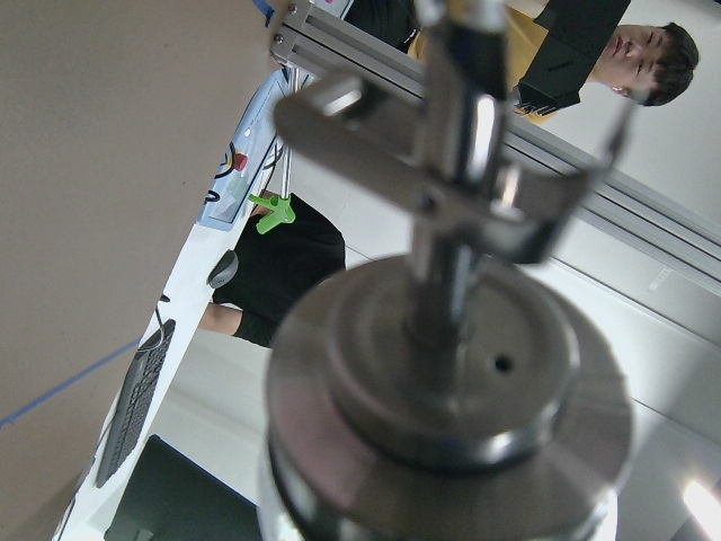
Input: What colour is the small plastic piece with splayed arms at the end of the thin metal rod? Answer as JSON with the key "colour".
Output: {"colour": "green"}
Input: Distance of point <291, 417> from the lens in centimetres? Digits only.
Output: 12.6
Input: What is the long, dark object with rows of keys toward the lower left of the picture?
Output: It is a computer keyboard.
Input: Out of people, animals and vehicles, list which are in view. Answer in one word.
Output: People
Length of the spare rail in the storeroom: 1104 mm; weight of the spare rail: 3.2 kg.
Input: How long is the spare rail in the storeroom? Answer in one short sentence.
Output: The spare rail is 1104 mm long.
